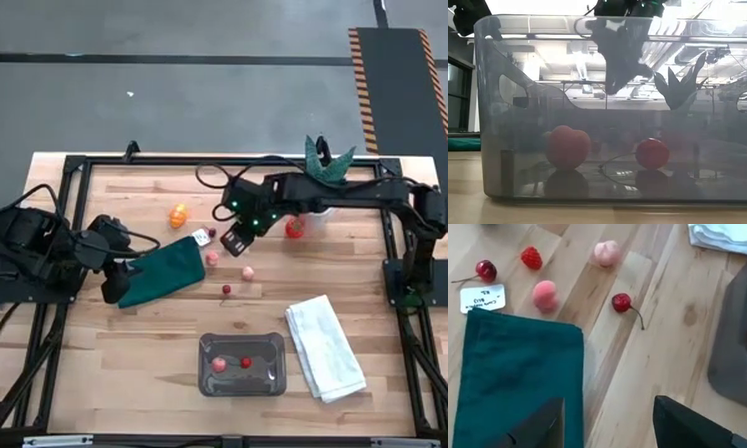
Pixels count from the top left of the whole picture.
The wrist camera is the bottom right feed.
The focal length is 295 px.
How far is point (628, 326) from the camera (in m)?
0.364
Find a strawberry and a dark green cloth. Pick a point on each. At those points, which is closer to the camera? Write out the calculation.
Strawberry: at (530, 257), depth ≈ 35.3 cm
Dark green cloth: at (518, 390), depth ≈ 30.0 cm
Comparison: 30.0 < 35.3
Answer: dark green cloth
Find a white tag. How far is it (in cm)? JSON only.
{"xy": [481, 299], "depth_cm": 33.7}
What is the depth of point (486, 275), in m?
0.337
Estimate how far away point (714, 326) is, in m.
0.390
